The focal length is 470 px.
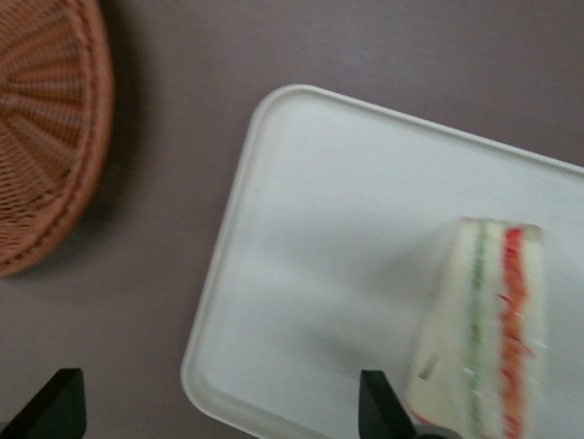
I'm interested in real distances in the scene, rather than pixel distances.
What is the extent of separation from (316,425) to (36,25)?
14.70 inches

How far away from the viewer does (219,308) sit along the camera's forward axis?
1.189ft

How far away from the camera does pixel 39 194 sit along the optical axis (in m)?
0.36

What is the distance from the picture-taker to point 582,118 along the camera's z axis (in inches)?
11.65

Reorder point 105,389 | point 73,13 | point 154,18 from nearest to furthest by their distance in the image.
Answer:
point 73,13 < point 154,18 < point 105,389

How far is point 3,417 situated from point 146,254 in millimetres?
238

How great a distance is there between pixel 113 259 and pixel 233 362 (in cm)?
13.0

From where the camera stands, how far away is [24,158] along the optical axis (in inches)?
14.19

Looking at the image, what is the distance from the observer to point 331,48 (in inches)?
12.45

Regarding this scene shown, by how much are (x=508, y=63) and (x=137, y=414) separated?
1.286 feet

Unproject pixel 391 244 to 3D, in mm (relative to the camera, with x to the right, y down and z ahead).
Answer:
(69, 18, 330)

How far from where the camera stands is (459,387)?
0.971 feet

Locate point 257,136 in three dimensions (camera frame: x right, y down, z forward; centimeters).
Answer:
(-2.5, -5.9, 33.2)

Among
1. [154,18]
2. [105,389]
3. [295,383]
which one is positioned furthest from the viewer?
[105,389]

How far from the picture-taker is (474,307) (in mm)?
297

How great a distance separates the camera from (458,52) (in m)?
0.30

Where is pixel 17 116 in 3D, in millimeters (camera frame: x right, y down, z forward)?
(-218, -82, 355)

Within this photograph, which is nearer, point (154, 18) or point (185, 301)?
point (154, 18)

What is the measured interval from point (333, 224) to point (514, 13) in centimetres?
17.2

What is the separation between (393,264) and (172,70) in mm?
212

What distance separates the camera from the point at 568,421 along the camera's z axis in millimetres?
328

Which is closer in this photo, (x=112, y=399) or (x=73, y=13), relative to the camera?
(x=73, y=13)

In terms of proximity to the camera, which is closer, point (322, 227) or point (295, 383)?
point (322, 227)
